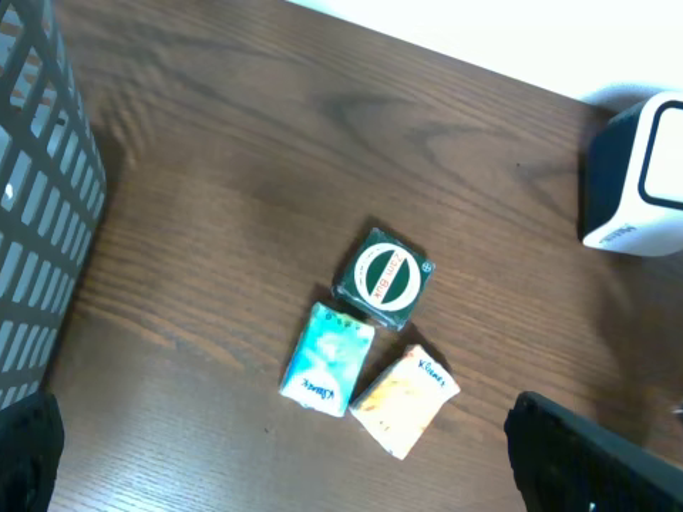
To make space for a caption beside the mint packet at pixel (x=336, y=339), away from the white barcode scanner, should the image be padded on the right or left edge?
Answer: left
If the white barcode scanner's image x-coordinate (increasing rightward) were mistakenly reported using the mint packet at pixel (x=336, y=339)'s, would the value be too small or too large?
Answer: too small
